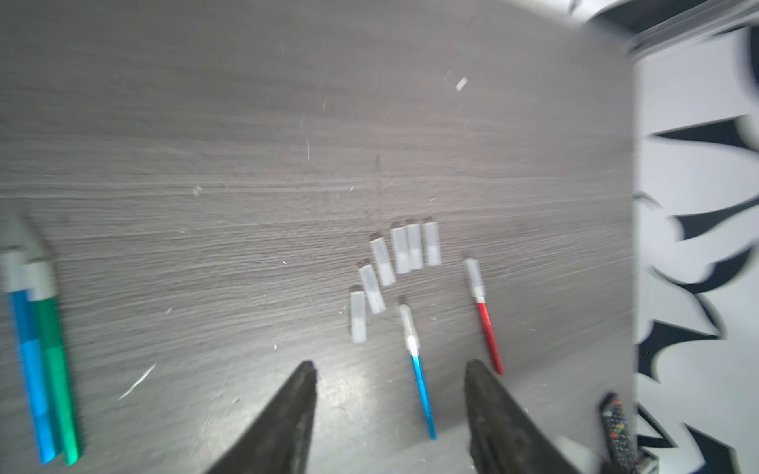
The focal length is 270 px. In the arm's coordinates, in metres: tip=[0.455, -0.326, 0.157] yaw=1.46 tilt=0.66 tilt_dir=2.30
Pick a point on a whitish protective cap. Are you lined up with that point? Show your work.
Whitish protective cap: pixel (367, 272)
Where the gripper would land if lowered straight down: (309, 293)
Offset right in the picture ≈ 0.051 m
Offset up in the picture ≈ 0.014 m
Picture right, in the arm's axes = (cos(yaw), sin(yaw)) = (cos(1.46), sin(1.46)) = (0.111, 0.994)
Picture up, in the arm's axes = (-sin(yaw), cos(yaw)) = (-0.994, 0.111)
Move = offset right × picture right + offset up × picture up = 0.051 × (0.111, 0.994) + 0.014 × (-0.994, 0.111) = (-0.008, 0.052) m
Goal = tip + move = (0.455, -0.326) + (-0.008, 0.052) = (0.447, -0.274) m
Distance to move = √((-0.008)² + 0.052²) = 0.053 m
Lined up (within 0.02 m)? 0.053 ≥ 0.02, so no
